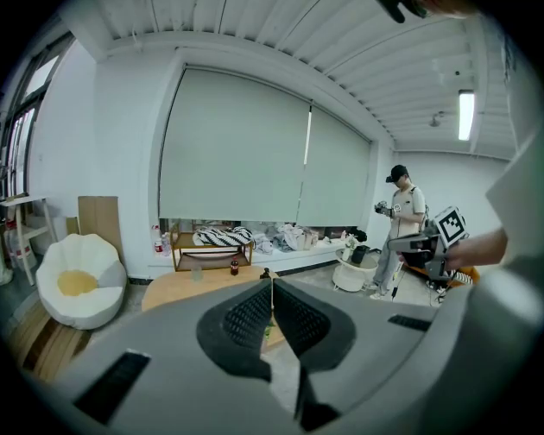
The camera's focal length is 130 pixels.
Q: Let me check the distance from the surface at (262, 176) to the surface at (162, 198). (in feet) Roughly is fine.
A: 4
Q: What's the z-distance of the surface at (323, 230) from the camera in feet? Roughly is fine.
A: 7
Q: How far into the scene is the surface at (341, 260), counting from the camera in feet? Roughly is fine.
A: 5
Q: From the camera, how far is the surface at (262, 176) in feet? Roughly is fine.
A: 5
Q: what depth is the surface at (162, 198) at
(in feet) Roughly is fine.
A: 4
